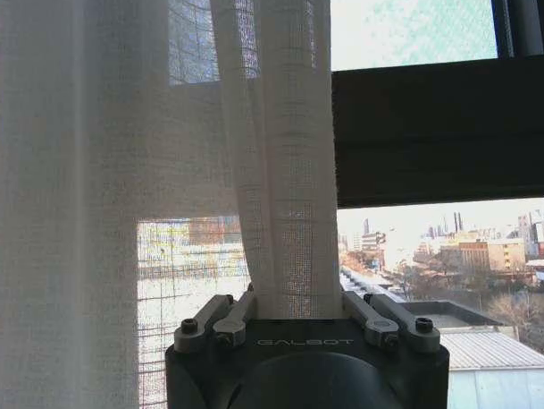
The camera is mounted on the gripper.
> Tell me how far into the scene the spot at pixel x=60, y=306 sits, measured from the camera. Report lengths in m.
It's 0.26 m away.
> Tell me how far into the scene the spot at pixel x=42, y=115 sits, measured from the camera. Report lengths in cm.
Roughly 27 cm.
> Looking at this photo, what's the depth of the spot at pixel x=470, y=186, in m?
The camera is 0.33 m from the spot at pixel x=470, y=186.
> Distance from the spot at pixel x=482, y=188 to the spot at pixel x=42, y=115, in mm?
It's about 383 mm.
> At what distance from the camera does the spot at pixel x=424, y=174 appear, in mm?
Its depth is about 331 mm.
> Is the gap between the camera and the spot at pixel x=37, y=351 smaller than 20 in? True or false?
true
